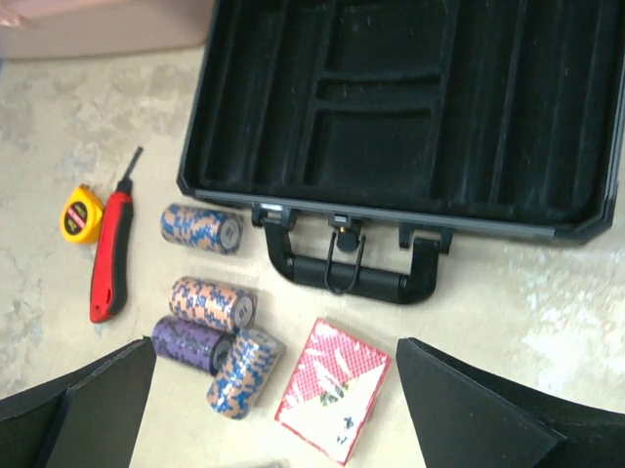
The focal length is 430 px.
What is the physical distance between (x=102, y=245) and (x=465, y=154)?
36.9 cm

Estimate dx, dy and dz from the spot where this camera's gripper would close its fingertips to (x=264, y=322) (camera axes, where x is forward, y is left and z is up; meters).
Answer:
(0.231, 0.031, -0.041)

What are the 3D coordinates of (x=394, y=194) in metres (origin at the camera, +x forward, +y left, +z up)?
(0.337, -0.063, 0.031)

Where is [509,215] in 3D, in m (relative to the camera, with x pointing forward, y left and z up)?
(0.276, -0.124, 0.011)

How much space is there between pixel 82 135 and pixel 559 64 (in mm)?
503

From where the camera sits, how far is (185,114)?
0.449 meters

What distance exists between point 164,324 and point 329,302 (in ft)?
0.501

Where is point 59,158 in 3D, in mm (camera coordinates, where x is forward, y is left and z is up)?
(522, 327, 98)

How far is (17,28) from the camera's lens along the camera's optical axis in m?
0.462

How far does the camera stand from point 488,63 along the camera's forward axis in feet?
1.061

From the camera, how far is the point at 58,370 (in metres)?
0.469

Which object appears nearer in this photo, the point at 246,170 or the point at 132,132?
the point at 246,170

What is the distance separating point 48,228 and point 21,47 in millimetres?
245

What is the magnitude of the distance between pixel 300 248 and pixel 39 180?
0.392 meters

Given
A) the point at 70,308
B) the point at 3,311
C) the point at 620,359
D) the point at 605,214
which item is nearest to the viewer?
the point at 605,214

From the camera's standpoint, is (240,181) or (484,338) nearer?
(484,338)

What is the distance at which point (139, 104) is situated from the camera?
1.573 ft

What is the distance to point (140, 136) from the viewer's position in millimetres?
471

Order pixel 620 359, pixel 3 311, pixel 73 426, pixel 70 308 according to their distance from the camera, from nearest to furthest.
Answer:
pixel 73 426 → pixel 620 359 → pixel 70 308 → pixel 3 311

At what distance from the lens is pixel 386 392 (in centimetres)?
32.9

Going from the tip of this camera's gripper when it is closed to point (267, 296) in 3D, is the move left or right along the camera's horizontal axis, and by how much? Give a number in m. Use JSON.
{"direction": "left", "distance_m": 0.028}

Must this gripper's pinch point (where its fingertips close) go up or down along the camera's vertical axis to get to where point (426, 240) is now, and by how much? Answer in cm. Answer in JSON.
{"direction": "up", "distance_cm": 3.3}

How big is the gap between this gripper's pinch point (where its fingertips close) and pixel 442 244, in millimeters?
175

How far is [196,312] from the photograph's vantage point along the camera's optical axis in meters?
0.361

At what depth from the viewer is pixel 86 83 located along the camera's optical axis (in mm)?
523

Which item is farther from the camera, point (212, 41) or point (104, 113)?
point (104, 113)

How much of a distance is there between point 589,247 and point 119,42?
49.2 cm
